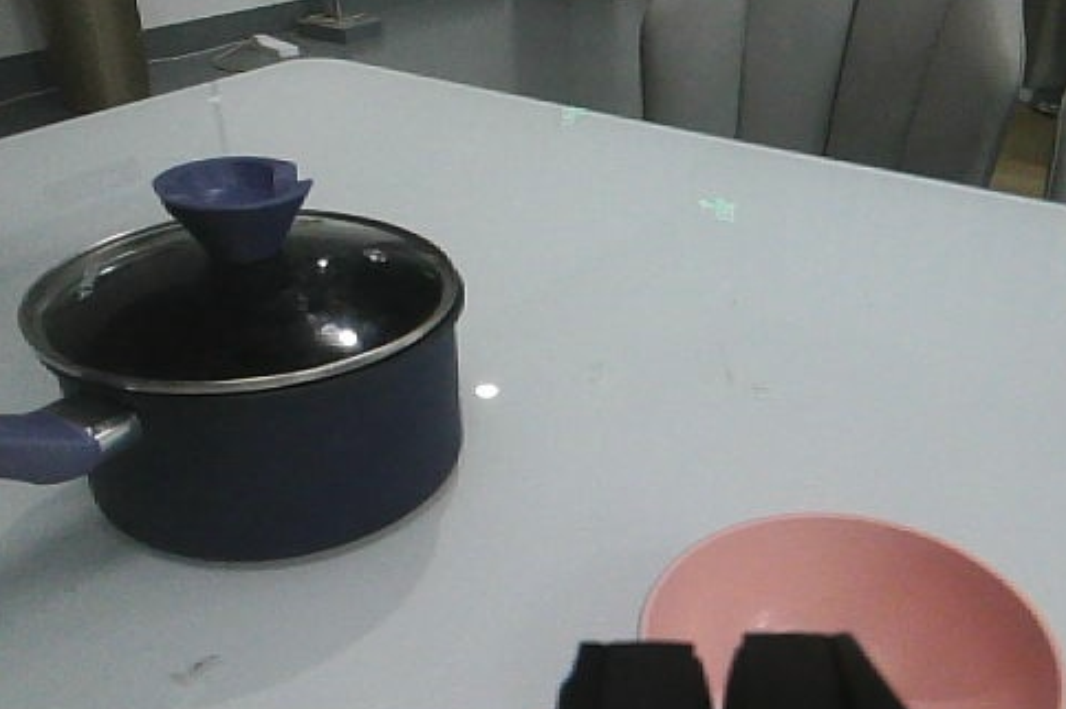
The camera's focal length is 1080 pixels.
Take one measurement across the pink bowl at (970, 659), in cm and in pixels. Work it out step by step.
True size: about 13.2 cm
Edge pixels: (666, 572), (1065, 698)
Size in pixels = sqrt((1065 - 666)^2 + (698 - 572)^2) = 418 px
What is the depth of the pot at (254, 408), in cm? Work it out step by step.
True size: about 12.3 cm
Edge pixels: (227, 260), (227, 560)
Size in pixels = 560 - 260 = 300 px
Distance = focal length * true size / size in pixels = 1080 * 12.3 / 300 = 44.3 cm
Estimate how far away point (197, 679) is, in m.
0.40
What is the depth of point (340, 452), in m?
0.43
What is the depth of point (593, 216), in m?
0.81
